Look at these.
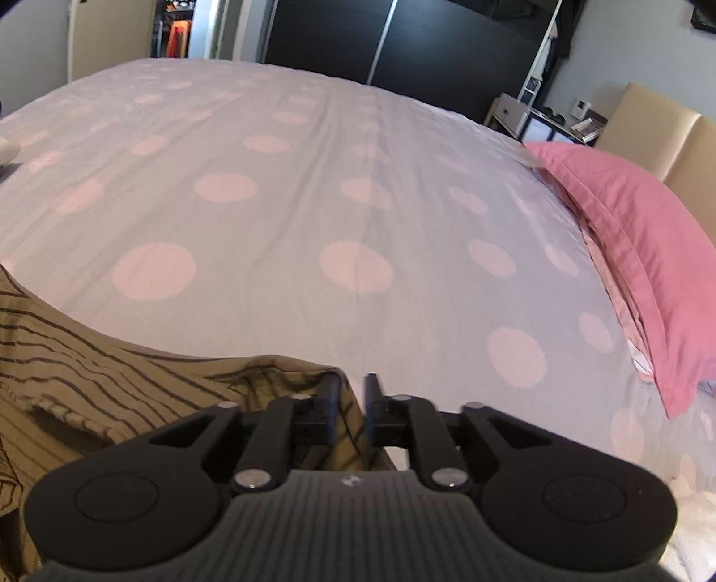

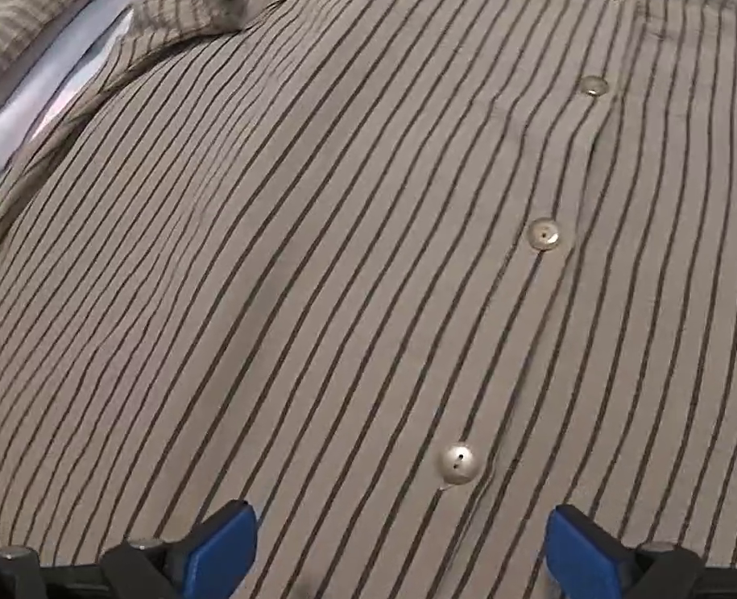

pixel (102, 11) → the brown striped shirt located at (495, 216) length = 35 cm
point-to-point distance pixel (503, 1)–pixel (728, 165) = 17 cm
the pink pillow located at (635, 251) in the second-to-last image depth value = 41 cm
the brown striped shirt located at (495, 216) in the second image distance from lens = 24 cm
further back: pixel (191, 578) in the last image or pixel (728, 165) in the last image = pixel (728, 165) in the last image
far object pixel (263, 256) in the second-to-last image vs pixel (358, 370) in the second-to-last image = pixel (263, 256) in the second-to-last image
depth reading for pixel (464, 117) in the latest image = 28 cm
